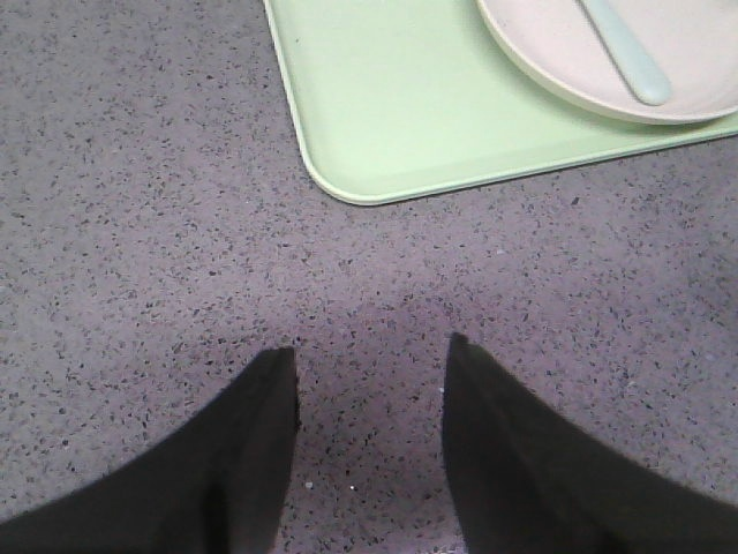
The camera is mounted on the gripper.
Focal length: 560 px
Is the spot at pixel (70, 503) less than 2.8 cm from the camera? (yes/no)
no
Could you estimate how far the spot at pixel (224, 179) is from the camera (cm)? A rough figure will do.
~30 cm
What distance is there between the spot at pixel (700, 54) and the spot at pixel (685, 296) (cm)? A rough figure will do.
~16 cm
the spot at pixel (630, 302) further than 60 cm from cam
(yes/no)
no
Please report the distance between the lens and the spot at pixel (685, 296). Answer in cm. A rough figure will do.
~29 cm
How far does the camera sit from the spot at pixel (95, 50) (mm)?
~321 mm
